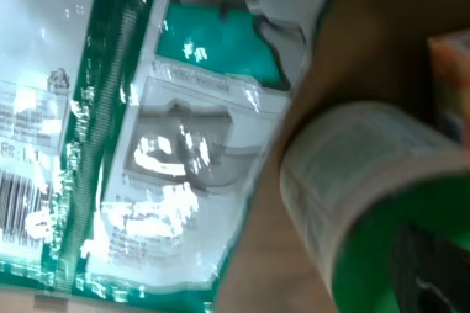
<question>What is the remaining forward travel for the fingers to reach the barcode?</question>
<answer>0.064 m.</answer>
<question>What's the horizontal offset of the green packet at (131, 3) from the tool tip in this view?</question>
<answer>Left by 0.017 m.</answer>
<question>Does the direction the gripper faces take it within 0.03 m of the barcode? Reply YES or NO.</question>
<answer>NO.</answer>
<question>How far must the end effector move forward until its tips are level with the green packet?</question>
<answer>0.070 m.</answer>
